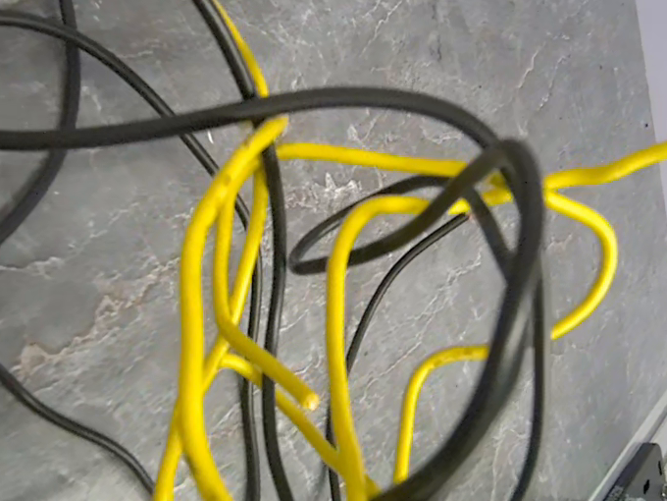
At what distance from the camera does the point at x=549, y=473 appear?
About 357 mm.
how far away is the point at x=88, y=69 from the camera in this shot
About 174 mm.
How far does the camera sit from the point at x=568, y=378?
About 389 mm.
Along the viewing direction, how far away is the point at x=531, y=90?
About 397 mm.
I need the actual distance from the point at x=88, y=69 to the point at x=549, y=473, not the on-screen one.
About 300 mm.
Depth of the point at x=118, y=78 from the viewer?
About 180 mm.
